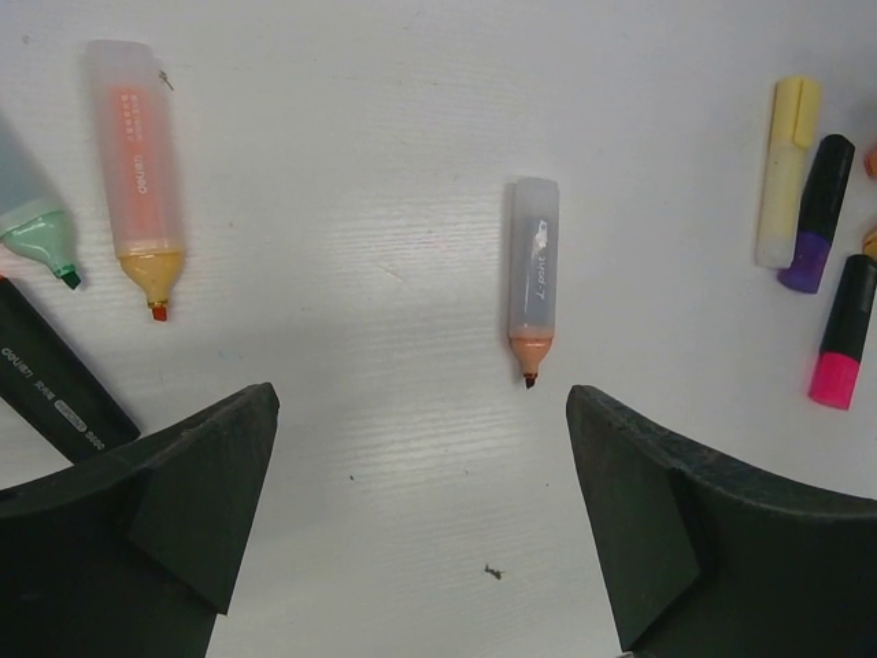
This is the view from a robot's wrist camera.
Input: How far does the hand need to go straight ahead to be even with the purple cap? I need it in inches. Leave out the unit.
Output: 6.0
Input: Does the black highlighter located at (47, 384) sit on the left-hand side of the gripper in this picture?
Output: yes
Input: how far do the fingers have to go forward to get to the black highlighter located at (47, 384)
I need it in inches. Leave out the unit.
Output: 0.9
